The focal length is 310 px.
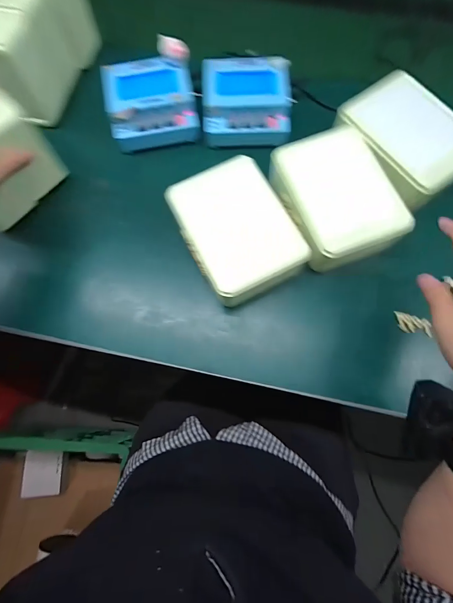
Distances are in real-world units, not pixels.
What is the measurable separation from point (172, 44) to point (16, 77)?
18.5cm

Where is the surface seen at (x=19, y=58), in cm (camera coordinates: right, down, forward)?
(-23.4, -27.5, 34.6)

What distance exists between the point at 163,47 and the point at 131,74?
5.1 centimetres

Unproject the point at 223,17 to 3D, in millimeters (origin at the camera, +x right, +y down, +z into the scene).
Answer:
(-6, -553, 594)

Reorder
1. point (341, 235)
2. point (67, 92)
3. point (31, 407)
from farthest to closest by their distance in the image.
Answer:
point (31, 407)
point (67, 92)
point (341, 235)

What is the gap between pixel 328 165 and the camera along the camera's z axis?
344mm

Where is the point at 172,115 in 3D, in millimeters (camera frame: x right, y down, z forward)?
(-68, -236, 388)

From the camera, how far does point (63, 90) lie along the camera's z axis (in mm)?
426

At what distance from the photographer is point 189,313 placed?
348 mm

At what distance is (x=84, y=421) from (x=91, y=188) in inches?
36.17

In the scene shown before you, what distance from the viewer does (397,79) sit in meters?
0.370

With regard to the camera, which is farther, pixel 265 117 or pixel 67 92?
pixel 67 92

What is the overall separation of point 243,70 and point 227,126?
0.073 m

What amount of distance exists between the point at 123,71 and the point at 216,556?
0.504m

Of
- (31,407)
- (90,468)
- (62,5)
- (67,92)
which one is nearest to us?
(62,5)

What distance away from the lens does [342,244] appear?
32.4cm

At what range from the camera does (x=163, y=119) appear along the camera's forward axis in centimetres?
38.5

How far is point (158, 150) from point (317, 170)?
213mm

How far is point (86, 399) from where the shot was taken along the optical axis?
1.070m

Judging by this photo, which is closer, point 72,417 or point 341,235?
point 341,235

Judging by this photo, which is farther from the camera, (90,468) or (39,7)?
(90,468)

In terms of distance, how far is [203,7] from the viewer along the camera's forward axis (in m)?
0.581

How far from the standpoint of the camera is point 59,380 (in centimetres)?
101.3
